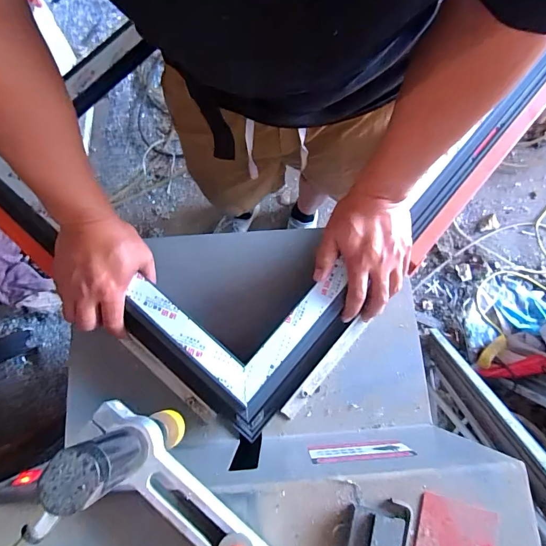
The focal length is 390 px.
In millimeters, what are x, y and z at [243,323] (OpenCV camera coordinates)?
(-45, 76, 606)

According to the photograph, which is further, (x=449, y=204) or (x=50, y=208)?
(x=449, y=204)

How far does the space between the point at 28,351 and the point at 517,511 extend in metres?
1.41

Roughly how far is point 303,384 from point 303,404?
0.090ft

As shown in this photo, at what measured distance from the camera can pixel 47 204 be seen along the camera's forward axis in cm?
44.8

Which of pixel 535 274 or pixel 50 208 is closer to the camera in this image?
pixel 50 208

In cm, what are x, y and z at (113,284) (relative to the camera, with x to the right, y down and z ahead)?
(-19.7, 1.3, 48.8)

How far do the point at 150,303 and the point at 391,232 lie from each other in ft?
1.07

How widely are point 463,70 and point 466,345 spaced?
1.14 meters

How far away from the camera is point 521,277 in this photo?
1.36 meters

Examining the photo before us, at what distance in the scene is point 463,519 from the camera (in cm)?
33.0

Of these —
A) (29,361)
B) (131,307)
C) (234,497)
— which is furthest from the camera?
(29,361)

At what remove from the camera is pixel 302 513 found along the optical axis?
0.34 m

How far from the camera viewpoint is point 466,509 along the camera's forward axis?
0.33 m

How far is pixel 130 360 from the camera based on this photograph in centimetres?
55.4

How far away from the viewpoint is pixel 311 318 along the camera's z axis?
50.9 cm

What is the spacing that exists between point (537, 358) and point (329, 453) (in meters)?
1.09

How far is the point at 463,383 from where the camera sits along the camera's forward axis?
1088 millimetres

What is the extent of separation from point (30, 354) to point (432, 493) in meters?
1.36

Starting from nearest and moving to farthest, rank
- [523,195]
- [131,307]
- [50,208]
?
1. [50,208]
2. [131,307]
3. [523,195]

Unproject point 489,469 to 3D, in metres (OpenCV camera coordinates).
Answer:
(0.188, 0.170, 0.339)

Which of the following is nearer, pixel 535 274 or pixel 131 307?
pixel 131 307

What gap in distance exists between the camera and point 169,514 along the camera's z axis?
31.5 centimetres
